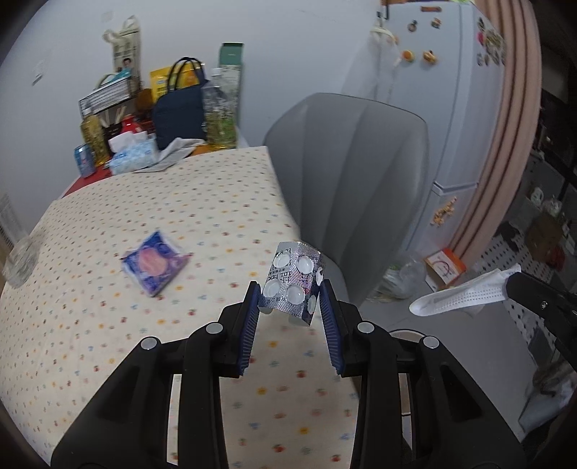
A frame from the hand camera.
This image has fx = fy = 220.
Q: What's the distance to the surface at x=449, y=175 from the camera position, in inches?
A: approx. 28.5 inches
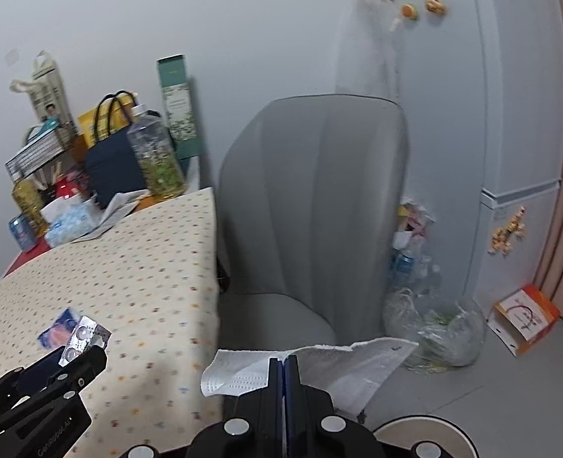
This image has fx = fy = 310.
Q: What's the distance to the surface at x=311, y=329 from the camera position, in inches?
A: approx. 25.6 inches
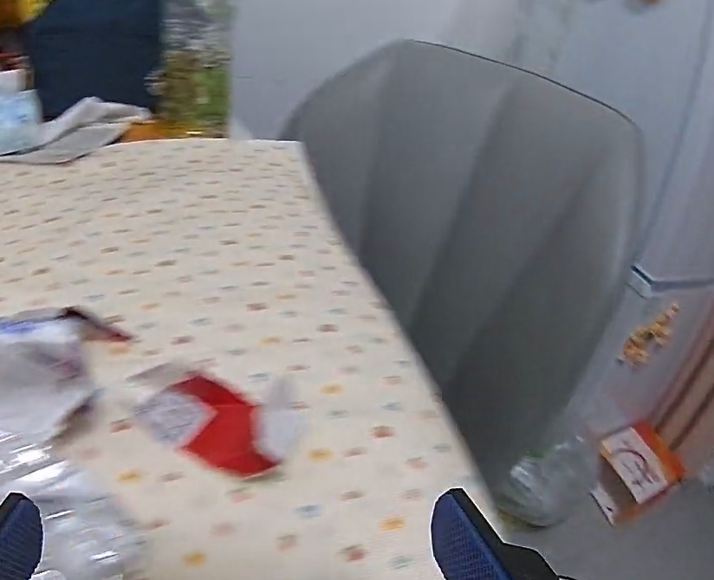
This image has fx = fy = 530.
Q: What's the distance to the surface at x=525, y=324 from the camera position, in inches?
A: approx. 22.0 inches
